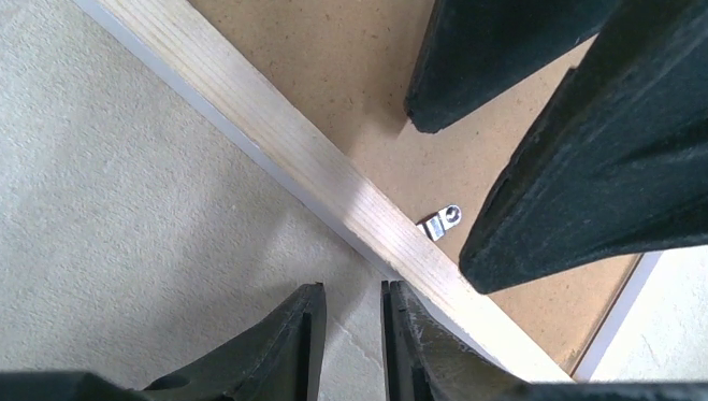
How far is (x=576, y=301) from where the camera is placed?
19.1cm

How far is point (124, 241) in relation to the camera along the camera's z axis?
128 millimetres

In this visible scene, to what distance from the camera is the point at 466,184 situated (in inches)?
6.38

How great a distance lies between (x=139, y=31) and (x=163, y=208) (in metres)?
0.047

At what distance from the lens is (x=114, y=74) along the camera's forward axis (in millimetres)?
124

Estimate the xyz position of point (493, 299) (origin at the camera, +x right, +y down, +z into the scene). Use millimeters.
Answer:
(53, 38, 172)

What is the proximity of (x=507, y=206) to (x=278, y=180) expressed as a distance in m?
0.072

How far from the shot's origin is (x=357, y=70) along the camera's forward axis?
0.466 feet

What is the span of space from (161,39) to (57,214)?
0.053 m

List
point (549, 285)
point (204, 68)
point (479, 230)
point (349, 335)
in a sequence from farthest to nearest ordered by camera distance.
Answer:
1. point (549, 285)
2. point (349, 335)
3. point (204, 68)
4. point (479, 230)

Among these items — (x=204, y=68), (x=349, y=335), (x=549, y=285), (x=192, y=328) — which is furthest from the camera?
(x=549, y=285)

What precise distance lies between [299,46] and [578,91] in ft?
0.291

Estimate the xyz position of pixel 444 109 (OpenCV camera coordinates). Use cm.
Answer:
(2.6, -2.7, 13.4)

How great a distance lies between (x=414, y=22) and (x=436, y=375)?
0.114 meters

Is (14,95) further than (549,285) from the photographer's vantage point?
No

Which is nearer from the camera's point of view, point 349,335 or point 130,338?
point 130,338

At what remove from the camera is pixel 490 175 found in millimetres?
167

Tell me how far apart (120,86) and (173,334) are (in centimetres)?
7.0

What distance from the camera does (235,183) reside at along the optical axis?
13.9 cm

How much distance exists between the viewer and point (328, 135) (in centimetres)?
14.0

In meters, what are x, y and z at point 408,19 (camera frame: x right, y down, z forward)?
(0.018, -0.057, 0.148)

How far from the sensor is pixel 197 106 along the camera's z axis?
12.7cm

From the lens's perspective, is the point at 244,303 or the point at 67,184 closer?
the point at 67,184
